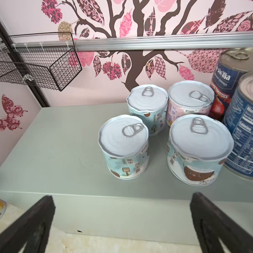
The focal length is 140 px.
### Sideways move to line up with the tomato can seen at (232, 72), please.
16.1 centimetres right

### how far ahead of the gripper tips is the tomato can seen at (232, 72) along its axis
14.8 centimetres

